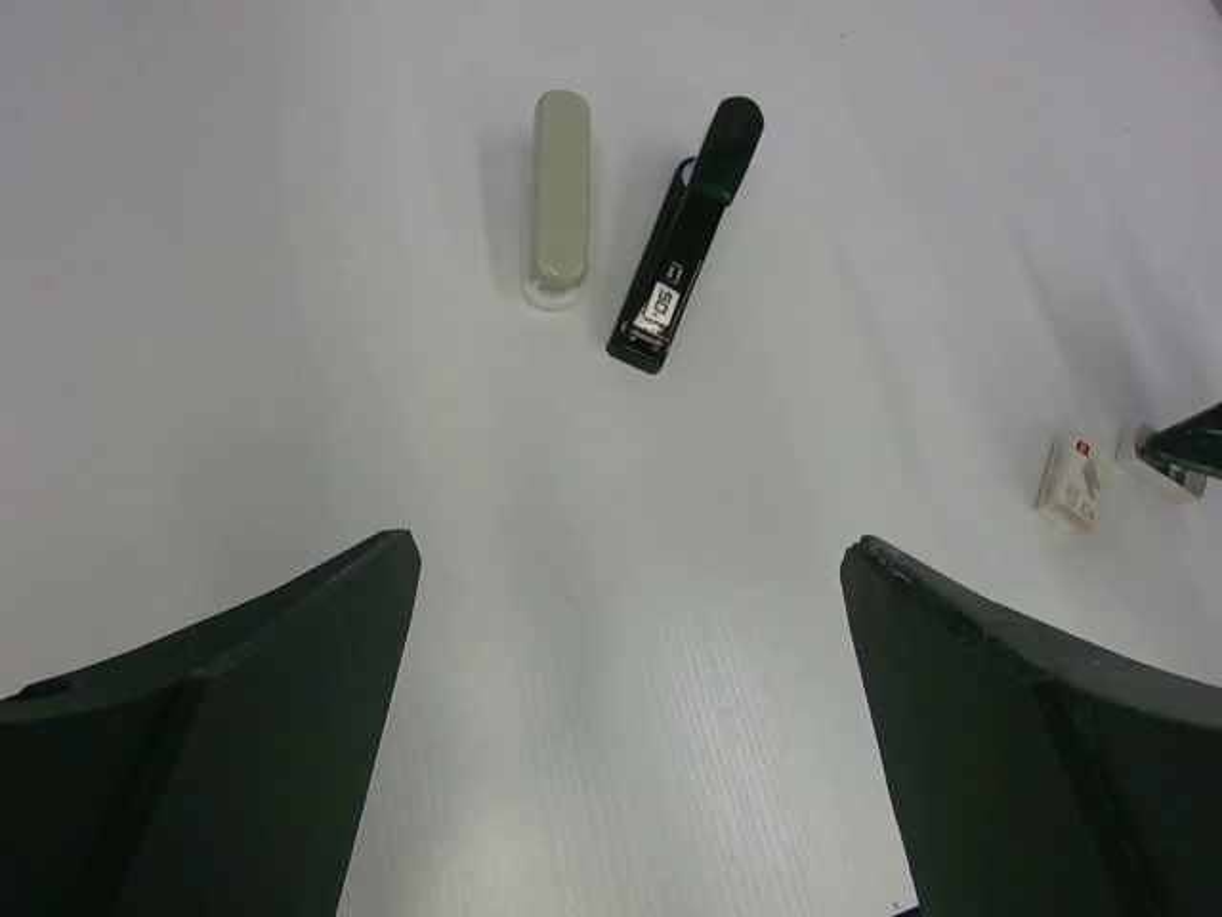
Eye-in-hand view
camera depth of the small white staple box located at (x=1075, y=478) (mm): 440
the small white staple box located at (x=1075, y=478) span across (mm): 34
